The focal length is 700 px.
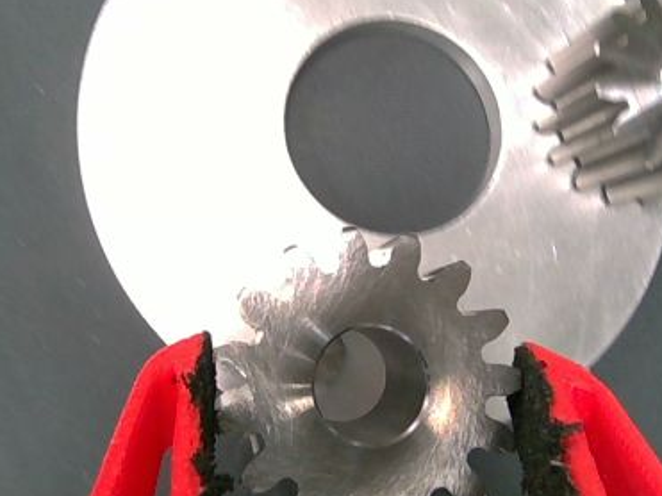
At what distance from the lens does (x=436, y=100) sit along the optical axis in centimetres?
16.3

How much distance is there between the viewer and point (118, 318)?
5.68 inches

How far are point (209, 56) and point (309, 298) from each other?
0.076 metres

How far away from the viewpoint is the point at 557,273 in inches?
6.16

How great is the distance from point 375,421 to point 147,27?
9.7 centimetres

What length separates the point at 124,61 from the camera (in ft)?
0.469

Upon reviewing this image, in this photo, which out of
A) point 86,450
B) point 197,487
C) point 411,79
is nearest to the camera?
point 197,487

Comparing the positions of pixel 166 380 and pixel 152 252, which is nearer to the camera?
pixel 166 380

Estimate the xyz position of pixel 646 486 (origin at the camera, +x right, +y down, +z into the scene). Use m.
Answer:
(0.033, 0.025, 0.076)

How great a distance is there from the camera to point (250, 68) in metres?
0.148

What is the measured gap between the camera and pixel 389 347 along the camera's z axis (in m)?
0.096

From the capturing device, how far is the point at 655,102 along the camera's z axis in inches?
5.32

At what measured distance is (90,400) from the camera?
0.142 m

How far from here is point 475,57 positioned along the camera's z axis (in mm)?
159

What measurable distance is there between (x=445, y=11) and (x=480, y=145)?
0.106 ft

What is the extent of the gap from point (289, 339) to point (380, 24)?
0.305 feet

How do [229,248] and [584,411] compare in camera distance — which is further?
[229,248]

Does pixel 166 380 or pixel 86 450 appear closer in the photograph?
pixel 166 380

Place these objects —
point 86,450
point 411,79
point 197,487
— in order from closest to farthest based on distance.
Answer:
1. point 197,487
2. point 86,450
3. point 411,79

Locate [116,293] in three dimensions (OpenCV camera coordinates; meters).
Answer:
(-0.045, 0.009, 0.145)

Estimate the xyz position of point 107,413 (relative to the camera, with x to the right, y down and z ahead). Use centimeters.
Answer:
(-4.6, 3.4, 14.2)

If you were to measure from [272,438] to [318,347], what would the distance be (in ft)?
0.042
